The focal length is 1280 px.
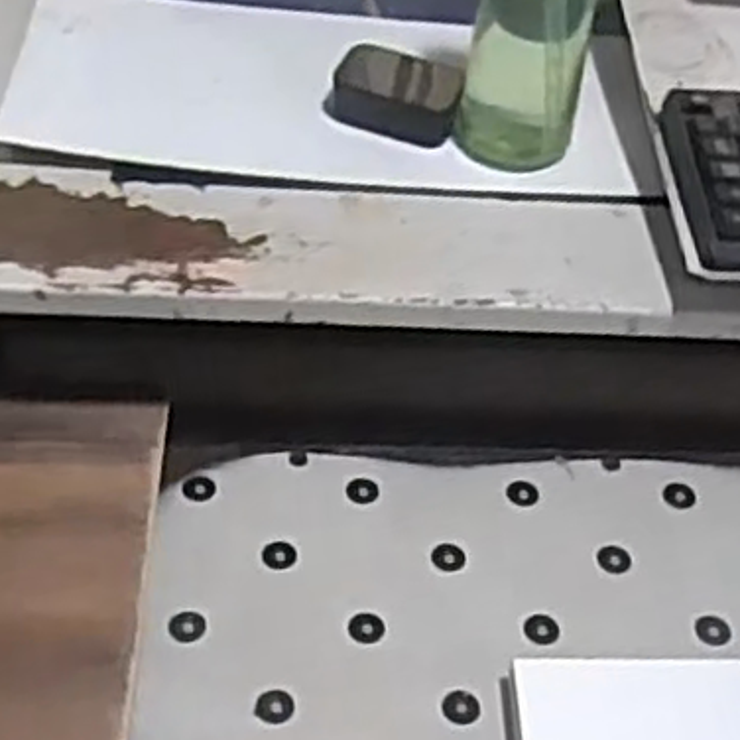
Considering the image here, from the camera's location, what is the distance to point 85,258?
29.11 inches

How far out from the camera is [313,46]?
2.807 feet

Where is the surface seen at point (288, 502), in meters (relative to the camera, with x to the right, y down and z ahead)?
(-0.049, 0.080, 0.771)

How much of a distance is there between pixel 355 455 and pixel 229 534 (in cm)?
10.7

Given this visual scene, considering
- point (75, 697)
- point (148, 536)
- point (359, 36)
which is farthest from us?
point (359, 36)

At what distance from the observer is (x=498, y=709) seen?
0.685 metres

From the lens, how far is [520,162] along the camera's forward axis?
0.833 metres

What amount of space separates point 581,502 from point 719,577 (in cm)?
9.3

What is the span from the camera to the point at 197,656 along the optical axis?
69.5 centimetres

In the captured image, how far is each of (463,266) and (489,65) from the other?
13.1cm

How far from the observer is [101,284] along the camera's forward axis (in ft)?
2.385

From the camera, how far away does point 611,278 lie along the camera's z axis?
2.461 feet

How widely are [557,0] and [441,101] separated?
0.107 metres

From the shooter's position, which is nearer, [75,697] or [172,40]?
[75,697]

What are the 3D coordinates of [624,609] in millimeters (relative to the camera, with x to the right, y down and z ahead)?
(147, 138, 734)

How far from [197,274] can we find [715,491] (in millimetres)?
348

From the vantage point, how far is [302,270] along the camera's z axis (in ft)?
2.437

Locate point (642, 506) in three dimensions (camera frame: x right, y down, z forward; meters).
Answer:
(0.169, 0.085, 0.788)

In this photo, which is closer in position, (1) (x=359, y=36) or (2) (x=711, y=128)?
(2) (x=711, y=128)

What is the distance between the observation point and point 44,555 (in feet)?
2.388

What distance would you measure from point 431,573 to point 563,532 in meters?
0.088

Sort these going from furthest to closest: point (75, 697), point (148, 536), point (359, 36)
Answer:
point (359, 36) > point (148, 536) > point (75, 697)

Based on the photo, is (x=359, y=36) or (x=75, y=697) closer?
(x=75, y=697)
